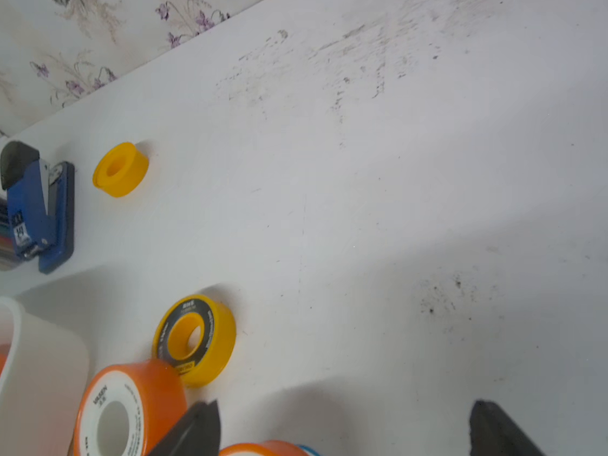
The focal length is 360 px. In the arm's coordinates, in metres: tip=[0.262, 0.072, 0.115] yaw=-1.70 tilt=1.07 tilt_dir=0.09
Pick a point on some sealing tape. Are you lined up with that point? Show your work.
Sealing tape: pixel (132, 406)
Where the gripper would land if lowered vertically: (419, 440)
Gap right in the image ~ -0.157 m
Gap up in the image ~ 0.015 m
Image right, in the arm's axes = (cos(yaw), sin(yaw)) = (cos(-1.70), sin(-1.70)) = (-0.129, -0.992)
Image up, in the arm's axes = (-sin(yaw), cos(yaw)) = (0.992, -0.129)
Move = gap right * image right + gap up * image up = -0.157 * (-0.129, -0.992) + 0.015 * (0.992, -0.129) = (0.035, 0.154) m
Target = tip + move = (0.262, 0.072) + (0.035, 0.154) = (0.297, 0.226) m
Length of the move = sqrt(0.035**2 + 0.154**2) = 0.158 m
Lined up (within 0.02 m)? 0.158 >= 0.02, so no
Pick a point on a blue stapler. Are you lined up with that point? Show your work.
Blue stapler: pixel (38, 184)
Where the gripper would land if lowered vertically: (419, 440)
Gap right in the image ~ -0.380 m
Gap up in the image ~ 0.223 m
Image right, in the arm's axes = (cos(yaw), sin(yaw)) = (cos(-1.70), sin(-1.70)) = (-0.129, -0.992)
Image up, in the arm's axes = (-sin(yaw), cos(yaw)) = (0.992, -0.129)
Move = gap right * image right + gap up * image up = -0.380 * (-0.129, -0.992) + 0.223 * (0.992, -0.129) = (0.270, 0.348) m
Target = tip + move = (0.262, 0.072) + (0.270, 0.348) = (0.532, 0.420) m
Length of the move = sqrt(0.270**2 + 0.348**2) = 0.440 m
Lined up (within 0.02 m)? 0.440 >= 0.02, so no
